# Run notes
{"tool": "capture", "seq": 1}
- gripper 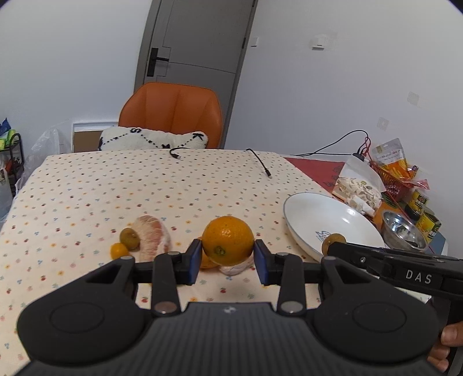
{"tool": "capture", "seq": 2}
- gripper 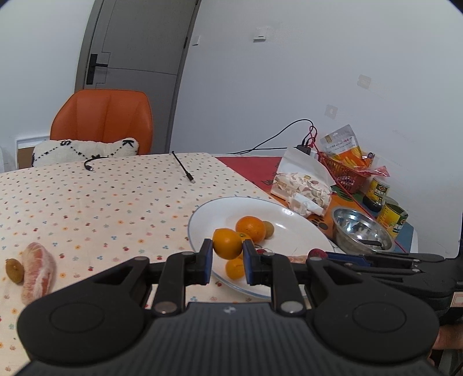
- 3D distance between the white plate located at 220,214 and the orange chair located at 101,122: 79 cm
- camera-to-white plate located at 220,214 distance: 33 cm
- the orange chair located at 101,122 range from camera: 79 cm
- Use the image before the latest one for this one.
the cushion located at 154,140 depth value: 85 cm
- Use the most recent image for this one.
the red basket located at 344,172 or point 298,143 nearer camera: The red basket located at 344,172
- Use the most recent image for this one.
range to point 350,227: 39 cm
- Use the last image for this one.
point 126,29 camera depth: 113 cm
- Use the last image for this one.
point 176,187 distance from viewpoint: 43 cm
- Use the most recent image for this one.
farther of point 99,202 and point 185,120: Point 185,120
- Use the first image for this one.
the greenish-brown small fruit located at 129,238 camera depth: 24 cm
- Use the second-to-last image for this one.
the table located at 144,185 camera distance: 39 cm
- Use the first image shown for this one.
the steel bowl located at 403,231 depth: 39 cm
